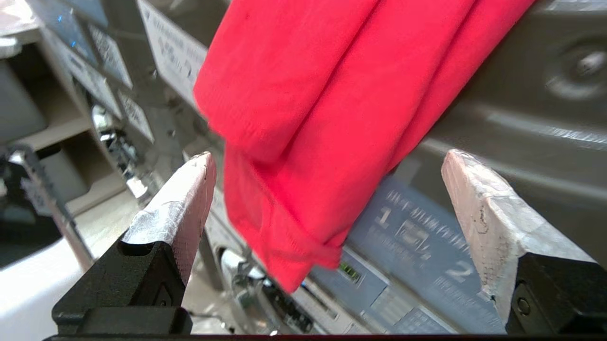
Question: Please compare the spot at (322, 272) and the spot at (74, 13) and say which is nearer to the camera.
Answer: The spot at (322, 272).

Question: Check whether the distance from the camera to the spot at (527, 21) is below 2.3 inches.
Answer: No.

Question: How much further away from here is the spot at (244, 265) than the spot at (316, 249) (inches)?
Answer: 17.2 inches.

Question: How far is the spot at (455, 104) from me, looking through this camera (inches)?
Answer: 6.3 inches.

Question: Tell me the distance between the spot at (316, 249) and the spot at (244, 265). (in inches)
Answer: 19.0 inches.

